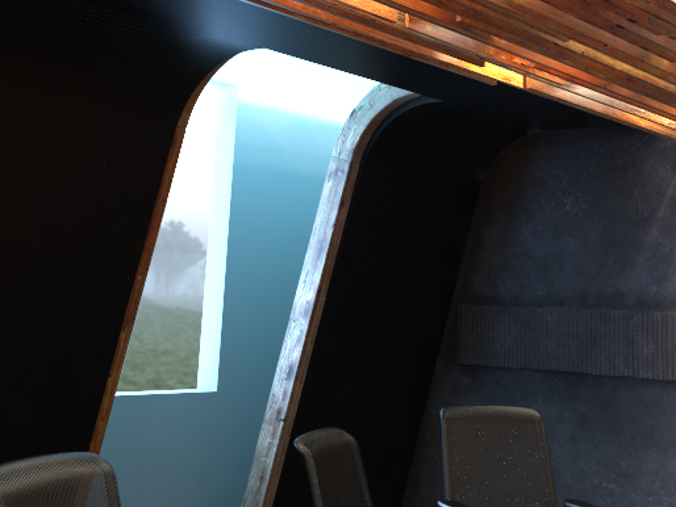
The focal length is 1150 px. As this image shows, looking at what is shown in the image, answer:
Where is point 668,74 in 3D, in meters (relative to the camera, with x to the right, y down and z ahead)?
(1.69, -0.90, 5.79)

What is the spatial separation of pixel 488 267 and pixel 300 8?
14.9 feet

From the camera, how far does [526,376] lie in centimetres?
884

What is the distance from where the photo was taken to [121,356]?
6821 mm

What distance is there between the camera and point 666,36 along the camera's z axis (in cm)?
494

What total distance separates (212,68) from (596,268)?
3515 millimetres

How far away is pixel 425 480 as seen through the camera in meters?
9.35

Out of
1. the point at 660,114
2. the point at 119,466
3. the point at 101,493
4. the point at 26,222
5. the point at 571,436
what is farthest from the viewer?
the point at 571,436

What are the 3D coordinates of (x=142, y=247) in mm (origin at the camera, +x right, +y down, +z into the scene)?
(-1103, -41, 6663)

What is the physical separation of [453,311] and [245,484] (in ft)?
6.58

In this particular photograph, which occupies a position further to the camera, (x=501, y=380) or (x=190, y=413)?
(x=501, y=380)

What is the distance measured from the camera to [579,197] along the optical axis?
8626 mm

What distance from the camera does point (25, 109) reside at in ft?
19.0

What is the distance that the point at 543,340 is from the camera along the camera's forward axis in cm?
874

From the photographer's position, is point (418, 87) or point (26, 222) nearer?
point (26, 222)

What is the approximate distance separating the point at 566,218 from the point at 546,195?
245 millimetres

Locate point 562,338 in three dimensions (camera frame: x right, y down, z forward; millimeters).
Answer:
(1632, 600, 8647)

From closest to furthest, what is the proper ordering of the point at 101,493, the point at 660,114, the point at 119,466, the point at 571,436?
the point at 101,493 < the point at 660,114 < the point at 119,466 < the point at 571,436

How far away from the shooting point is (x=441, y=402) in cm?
930

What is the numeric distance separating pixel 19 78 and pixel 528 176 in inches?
174

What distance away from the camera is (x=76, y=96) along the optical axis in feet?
19.7

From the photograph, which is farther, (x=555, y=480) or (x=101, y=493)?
(x=555, y=480)

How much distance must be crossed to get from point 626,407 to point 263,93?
11.5ft
